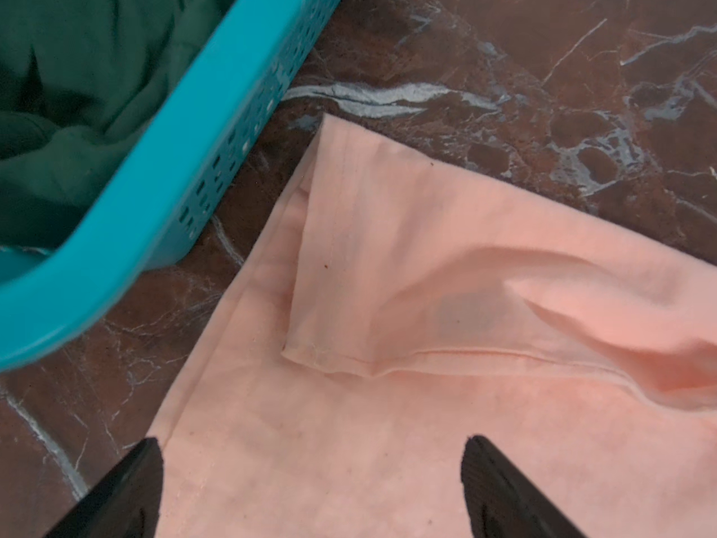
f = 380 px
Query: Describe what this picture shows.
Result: A peach-coloured cloth with one end folded over lies on a brown marbled surface beside a teal plastic basket holding dark green fabric, with two dark gripper fingers at the bottom edge.
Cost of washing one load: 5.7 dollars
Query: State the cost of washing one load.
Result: Washing one load costs 5.7 dollars.
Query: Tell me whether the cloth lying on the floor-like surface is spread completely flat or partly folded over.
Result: Partly folded over
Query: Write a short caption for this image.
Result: Peach cloth beside a teal laundry basket
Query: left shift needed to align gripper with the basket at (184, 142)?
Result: Yes.
